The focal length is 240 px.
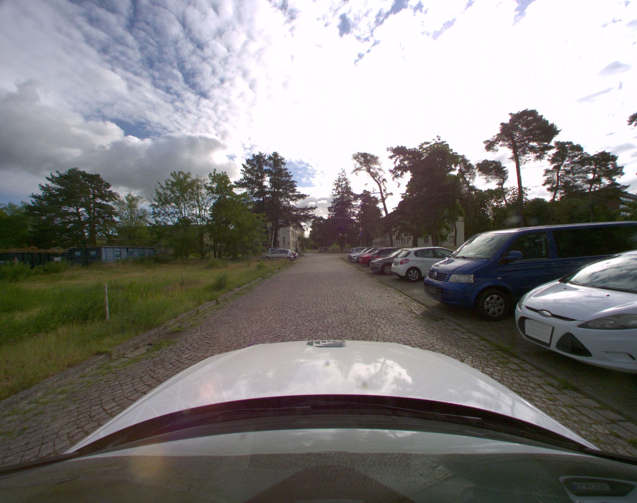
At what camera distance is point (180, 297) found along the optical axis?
6800 millimetres

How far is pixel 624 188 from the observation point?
129 ft

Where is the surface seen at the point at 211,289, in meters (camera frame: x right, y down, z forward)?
(-3.93, 1.36, 8.39)

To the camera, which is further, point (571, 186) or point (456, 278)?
point (571, 186)

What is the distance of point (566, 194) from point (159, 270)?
7029cm

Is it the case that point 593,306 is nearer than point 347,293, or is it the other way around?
point 593,306

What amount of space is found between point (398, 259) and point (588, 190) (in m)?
61.8

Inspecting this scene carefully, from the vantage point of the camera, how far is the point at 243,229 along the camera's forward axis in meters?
28.9

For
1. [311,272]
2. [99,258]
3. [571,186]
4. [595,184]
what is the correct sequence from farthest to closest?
[571,186], [595,184], [99,258], [311,272]

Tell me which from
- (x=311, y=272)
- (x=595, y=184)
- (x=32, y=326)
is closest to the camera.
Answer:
(x=32, y=326)

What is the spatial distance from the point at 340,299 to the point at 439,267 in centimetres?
280

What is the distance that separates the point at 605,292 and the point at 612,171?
59545mm

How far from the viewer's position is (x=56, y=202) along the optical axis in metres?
44.8

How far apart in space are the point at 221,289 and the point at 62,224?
61922 mm

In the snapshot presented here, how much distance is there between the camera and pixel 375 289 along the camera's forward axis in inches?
337

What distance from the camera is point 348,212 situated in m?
73.0

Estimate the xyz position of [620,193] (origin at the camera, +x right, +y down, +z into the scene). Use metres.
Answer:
(48.85, -9.20, 39.11)

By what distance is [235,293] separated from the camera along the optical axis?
350 inches

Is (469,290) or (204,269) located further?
(204,269)

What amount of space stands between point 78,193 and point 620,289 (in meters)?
69.0

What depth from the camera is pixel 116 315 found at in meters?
5.16

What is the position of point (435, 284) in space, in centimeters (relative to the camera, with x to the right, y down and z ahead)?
(265, 80, 560)

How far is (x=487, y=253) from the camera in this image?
17.5 ft
